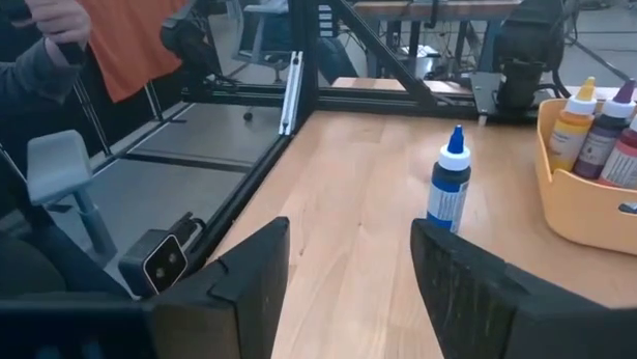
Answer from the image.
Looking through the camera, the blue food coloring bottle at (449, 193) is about 32.4 cm away.
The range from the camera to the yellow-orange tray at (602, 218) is 30.4 cm.
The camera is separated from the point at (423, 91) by 56.8 cm.
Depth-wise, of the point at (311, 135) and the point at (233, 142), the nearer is the point at (311, 135).
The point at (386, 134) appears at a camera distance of 54.4 cm.
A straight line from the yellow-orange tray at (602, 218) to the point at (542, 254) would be 6.0 cm long.
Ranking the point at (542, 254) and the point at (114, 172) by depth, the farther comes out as the point at (114, 172).
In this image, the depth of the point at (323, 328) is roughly 27.4 cm.
